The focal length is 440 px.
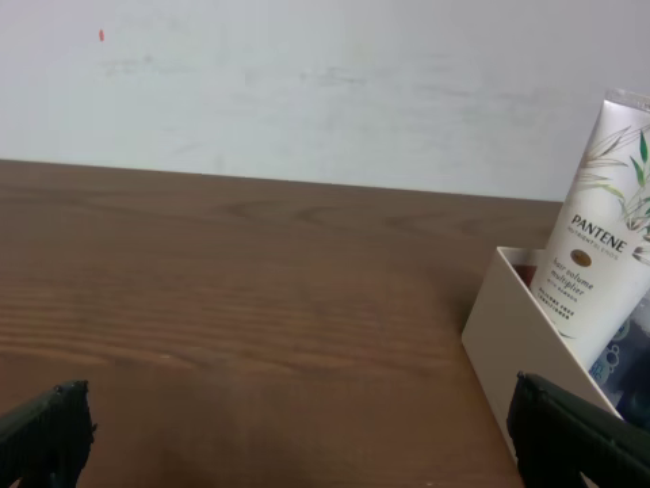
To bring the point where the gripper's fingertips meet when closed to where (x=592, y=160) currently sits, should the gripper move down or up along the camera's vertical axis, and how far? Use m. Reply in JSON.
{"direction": "up", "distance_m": 0.080}

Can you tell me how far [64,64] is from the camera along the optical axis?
1.663 feet

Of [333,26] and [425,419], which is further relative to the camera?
[333,26]

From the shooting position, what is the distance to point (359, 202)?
582 mm

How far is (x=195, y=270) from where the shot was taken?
0.407m

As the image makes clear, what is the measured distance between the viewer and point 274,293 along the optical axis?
1.298 feet

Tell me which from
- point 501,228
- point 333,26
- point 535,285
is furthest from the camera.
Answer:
point 501,228

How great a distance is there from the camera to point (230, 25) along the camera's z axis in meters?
0.506

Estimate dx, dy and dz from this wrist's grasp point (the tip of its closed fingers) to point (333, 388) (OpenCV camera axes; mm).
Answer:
(14, 68, 217)

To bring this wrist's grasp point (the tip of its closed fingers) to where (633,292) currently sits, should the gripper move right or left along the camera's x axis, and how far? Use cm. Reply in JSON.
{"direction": "right", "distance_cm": 16.9}

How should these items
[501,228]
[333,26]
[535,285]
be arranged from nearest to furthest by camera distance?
[535,285] < [333,26] < [501,228]

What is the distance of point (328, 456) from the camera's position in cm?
26.7

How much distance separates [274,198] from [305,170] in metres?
0.076

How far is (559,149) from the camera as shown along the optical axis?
0.634 metres

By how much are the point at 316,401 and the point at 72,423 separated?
0.229 metres

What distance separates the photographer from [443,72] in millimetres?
561

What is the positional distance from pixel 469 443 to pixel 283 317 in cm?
16.4

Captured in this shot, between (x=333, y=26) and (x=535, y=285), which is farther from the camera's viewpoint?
(x=333, y=26)

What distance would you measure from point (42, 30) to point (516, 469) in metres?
0.628

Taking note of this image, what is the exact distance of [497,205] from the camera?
63.7 cm

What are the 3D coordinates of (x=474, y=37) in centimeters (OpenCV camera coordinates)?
(17.9, -24.9, 54.3)

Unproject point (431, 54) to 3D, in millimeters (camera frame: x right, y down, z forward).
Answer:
(129, -232, 549)

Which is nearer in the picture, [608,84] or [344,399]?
[344,399]

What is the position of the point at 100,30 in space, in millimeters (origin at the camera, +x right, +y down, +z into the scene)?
(-262, -250, 493)

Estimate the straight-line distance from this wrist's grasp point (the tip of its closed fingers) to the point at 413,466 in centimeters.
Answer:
21.1

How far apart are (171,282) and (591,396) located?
317mm

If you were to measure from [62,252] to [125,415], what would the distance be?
21.0cm
